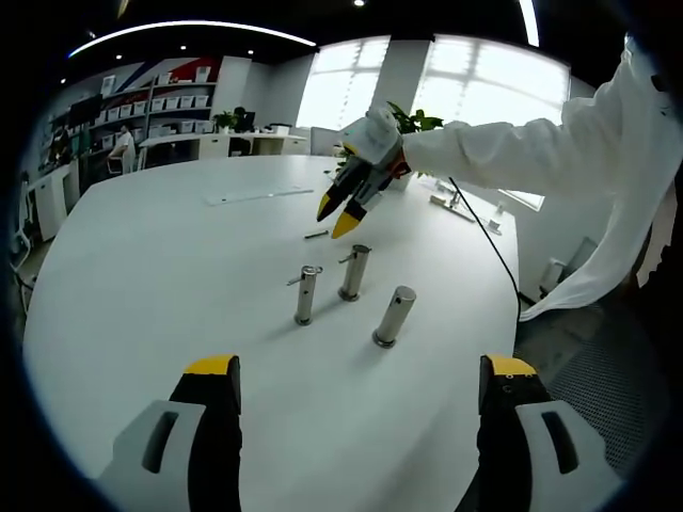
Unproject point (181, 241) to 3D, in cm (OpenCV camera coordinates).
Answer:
(-26.5, -2.8, 26.9)

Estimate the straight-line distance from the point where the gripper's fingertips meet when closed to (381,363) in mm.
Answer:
93

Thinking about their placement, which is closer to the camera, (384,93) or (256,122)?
(384,93)

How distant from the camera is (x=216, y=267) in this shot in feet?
0.82

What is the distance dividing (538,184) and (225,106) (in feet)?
18.31

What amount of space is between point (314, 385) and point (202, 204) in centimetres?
43.1

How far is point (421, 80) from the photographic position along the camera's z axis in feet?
6.60

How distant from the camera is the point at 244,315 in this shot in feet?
0.67

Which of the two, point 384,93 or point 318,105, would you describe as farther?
point 318,105

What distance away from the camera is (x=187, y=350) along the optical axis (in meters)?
0.15

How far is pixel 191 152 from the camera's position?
2.28 m

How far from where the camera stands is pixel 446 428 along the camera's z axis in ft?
0.47

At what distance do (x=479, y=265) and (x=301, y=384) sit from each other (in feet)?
1.46

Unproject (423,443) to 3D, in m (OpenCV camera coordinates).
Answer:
(0.054, 0.147, 0.131)

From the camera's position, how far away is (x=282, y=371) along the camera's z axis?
16.5 centimetres

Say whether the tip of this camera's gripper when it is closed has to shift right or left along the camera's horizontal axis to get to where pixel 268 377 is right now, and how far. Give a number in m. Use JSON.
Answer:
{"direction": "left", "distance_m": 0.075}

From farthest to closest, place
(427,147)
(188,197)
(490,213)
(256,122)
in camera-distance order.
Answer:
1. (256,122)
2. (490,213)
3. (188,197)
4. (427,147)

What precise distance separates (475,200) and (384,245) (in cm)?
140.2

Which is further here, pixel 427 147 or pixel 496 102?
pixel 496 102

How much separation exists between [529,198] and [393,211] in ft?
6.72

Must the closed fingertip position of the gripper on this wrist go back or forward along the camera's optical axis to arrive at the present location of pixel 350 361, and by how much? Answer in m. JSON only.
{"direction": "forward", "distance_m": 0.077}

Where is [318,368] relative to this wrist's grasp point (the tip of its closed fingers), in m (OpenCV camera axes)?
(-0.036, 0.035, 0.062)

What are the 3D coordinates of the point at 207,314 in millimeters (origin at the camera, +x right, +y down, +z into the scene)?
(-149, 54, 188)

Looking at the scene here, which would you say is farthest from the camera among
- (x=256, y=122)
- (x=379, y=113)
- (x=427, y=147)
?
(x=256, y=122)

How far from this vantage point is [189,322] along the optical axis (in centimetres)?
17.1

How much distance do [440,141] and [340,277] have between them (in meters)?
0.24

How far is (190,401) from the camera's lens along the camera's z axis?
56 mm
